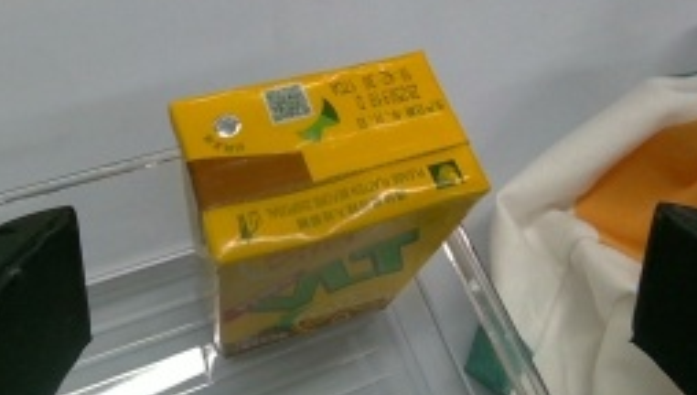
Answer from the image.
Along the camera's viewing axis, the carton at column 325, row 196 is 132 millimetres out.
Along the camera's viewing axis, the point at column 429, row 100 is 146 millimetres out.
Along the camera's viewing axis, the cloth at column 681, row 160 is 255 millimetres out.
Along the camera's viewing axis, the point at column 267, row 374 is 221 millimetres out.
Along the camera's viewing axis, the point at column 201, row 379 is 215 millimetres out.
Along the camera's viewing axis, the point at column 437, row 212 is 143 millimetres out.
